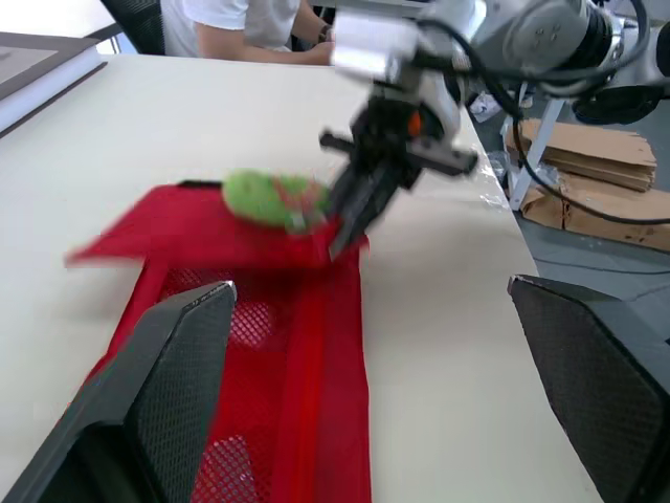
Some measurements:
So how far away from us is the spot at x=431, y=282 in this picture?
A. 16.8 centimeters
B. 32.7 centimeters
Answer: B.
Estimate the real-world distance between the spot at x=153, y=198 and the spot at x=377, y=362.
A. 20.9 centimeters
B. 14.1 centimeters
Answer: A.
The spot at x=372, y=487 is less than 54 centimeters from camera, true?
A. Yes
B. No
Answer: A.
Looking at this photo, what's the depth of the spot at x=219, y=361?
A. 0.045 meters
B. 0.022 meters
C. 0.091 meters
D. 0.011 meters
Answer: C.
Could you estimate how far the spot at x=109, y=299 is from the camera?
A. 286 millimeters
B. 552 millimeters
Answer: A.
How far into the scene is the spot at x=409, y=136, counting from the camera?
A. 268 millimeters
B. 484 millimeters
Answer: A.
